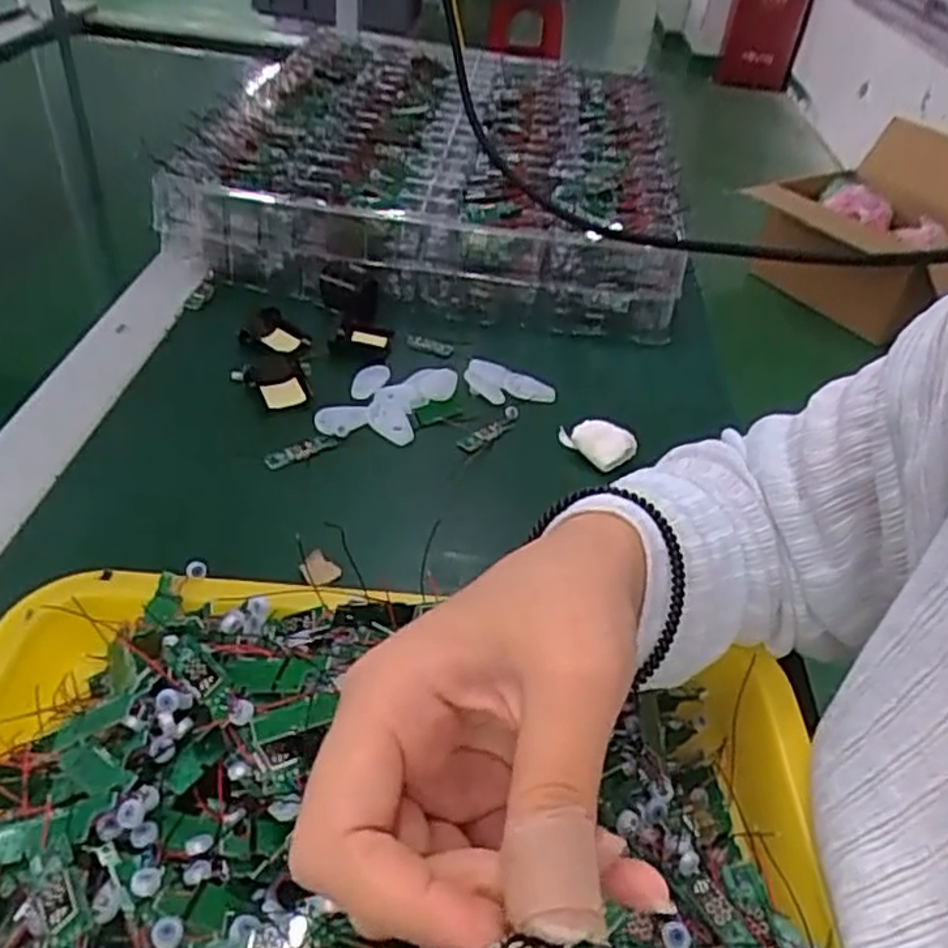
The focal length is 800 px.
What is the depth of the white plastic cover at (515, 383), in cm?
54.9
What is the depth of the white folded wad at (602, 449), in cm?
49.6
